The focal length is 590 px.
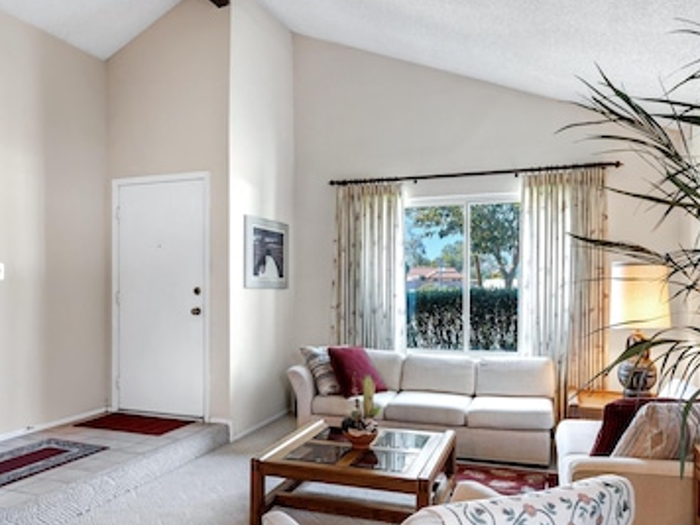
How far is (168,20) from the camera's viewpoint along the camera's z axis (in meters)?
4.96

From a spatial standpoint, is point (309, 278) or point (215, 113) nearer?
point (215, 113)

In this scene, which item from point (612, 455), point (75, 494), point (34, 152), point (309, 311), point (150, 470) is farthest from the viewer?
point (309, 311)

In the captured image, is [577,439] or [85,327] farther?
[85,327]

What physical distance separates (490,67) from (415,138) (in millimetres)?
945

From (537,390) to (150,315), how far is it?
320 centimetres

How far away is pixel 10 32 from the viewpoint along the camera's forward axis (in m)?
4.22

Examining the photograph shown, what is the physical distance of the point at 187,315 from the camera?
4722 mm

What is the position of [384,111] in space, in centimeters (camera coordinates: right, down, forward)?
(30, -138, 553)

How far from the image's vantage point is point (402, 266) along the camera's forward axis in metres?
5.39

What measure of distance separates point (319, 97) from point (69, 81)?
7.28ft

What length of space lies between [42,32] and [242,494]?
375 cm

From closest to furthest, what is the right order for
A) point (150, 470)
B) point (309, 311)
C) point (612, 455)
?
point (612, 455) < point (150, 470) < point (309, 311)

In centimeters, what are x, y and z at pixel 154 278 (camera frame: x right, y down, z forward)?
(-166, 14, 486)

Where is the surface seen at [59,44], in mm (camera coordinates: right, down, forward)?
(-2313, -1722, 4639)

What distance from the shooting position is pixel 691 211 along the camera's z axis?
121 centimetres

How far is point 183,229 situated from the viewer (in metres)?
4.77

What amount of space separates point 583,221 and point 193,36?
137 inches

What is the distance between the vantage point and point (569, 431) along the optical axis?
327 cm

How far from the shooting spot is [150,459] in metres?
3.66

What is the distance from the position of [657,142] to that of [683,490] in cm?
146

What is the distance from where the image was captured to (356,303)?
540 cm

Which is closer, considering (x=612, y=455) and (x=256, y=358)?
(x=612, y=455)
